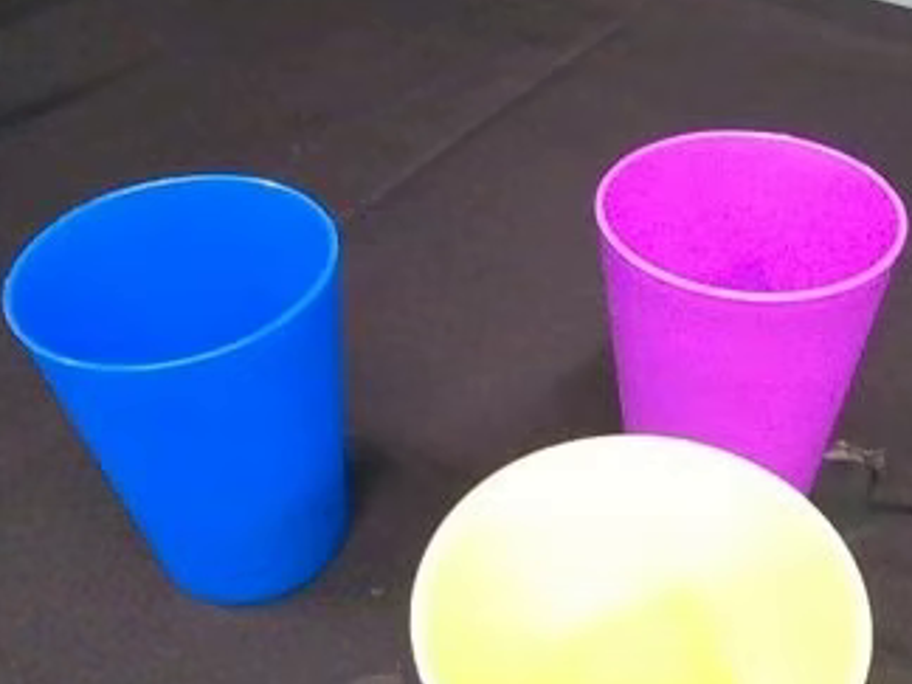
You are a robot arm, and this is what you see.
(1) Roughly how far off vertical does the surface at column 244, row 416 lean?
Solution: About 6°.
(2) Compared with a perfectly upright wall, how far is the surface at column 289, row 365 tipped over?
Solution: About 6°.
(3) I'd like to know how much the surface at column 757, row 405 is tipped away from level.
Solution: About 84°.
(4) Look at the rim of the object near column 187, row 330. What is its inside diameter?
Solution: About 5.7 centimeters.
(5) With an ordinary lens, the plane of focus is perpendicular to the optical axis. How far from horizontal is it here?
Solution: About 50°.
